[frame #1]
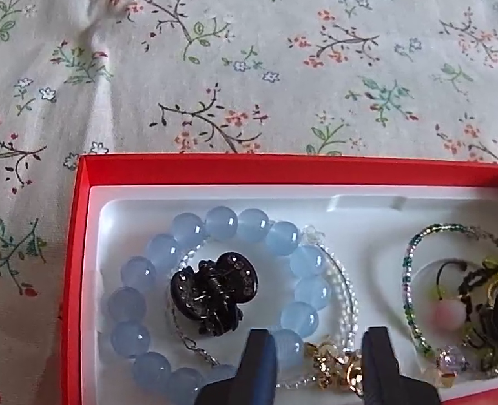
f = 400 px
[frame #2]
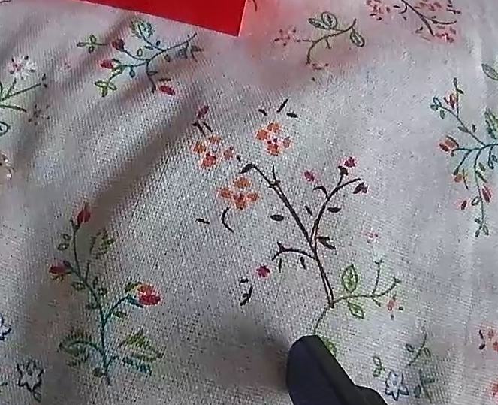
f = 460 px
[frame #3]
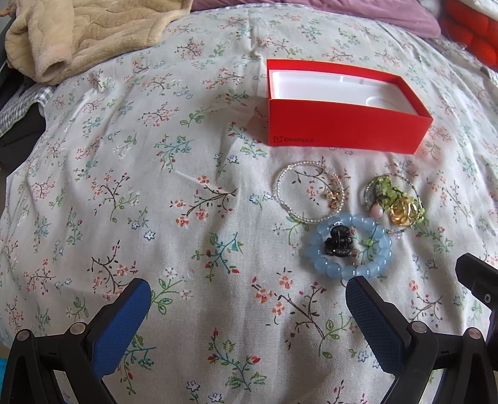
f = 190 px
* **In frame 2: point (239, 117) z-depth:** 15 cm
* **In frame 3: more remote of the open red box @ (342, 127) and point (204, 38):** point (204, 38)
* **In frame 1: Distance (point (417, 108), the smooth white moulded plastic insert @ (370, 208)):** 12 cm
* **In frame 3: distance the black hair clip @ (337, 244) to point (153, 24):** 56 cm
